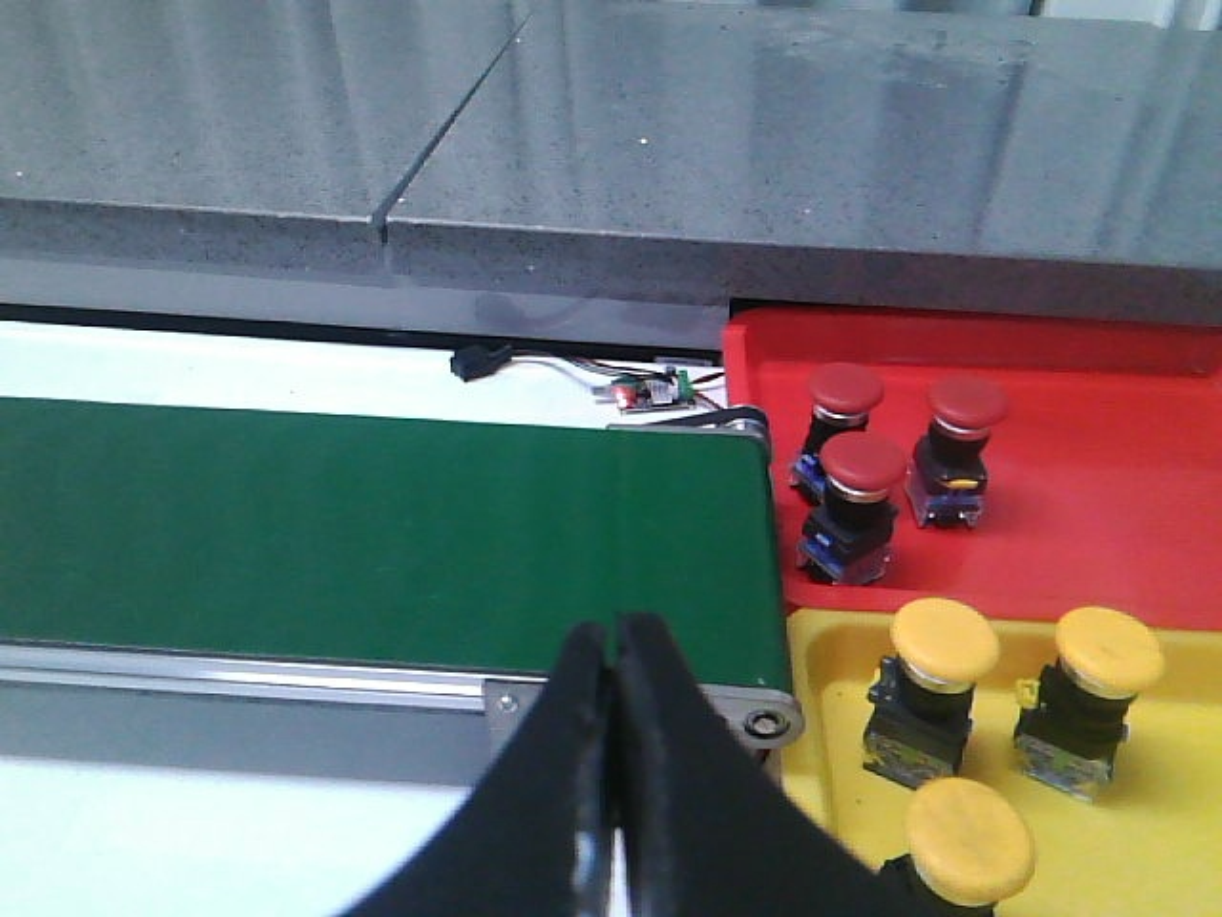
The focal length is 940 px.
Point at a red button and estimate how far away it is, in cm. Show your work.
Location: (842, 386)
Edges: (810, 388), (883, 388)
Size in the image = 883 - 810 = 73 px
Actual size ≈ 3.5 cm
Depth = focal length × actual size / size in the image = 940 × 3.5 / 73 = 45.1 cm
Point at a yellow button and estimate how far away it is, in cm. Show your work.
Location: (969, 841)
Edges: (910, 854), (1025, 826)
Size in the image = √((1025 - 910)² + (854 - 826)²) = 118 px
Actual size ≈ 3.6 cm
Depth = focal length × actual size / size in the image = 940 × 3.6 / 118 = 28.7 cm
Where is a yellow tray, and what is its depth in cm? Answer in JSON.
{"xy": [1138, 851], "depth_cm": 35.6}
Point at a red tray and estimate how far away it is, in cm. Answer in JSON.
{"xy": [1104, 453], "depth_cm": 54.0}
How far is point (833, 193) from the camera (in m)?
0.622
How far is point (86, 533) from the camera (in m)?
0.391
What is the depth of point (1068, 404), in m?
0.576
